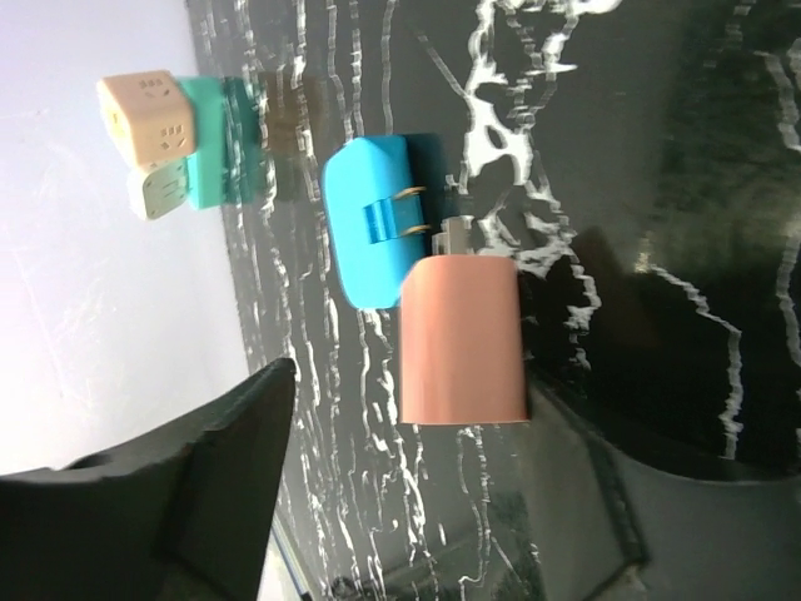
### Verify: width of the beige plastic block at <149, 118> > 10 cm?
no

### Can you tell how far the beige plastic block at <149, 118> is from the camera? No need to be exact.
40 cm

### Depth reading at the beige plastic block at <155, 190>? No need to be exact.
48 cm

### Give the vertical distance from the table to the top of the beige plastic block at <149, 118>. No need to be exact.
9 cm

